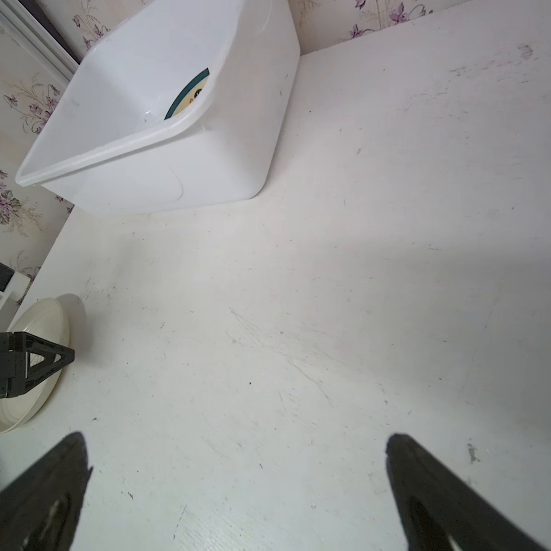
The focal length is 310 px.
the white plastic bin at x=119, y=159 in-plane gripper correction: 14 centimeters left and 4 centimeters up
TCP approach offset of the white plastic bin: 32 centimeters
